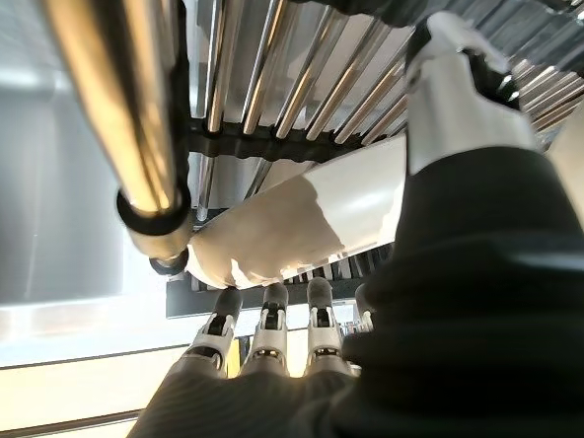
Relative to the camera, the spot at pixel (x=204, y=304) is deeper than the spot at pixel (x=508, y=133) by 7.0 inches.
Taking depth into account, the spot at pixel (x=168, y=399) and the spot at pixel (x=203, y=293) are 6.6 inches apart.
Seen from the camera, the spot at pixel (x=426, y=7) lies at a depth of 3.5 inches.
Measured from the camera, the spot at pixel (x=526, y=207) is 1.8 inches away.
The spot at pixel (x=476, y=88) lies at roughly 2.3 inches from the camera.
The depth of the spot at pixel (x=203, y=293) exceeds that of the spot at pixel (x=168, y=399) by 6.4 inches.
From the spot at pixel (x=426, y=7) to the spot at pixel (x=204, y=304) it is 8.6 inches.
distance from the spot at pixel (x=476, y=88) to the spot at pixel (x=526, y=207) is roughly 1.0 inches
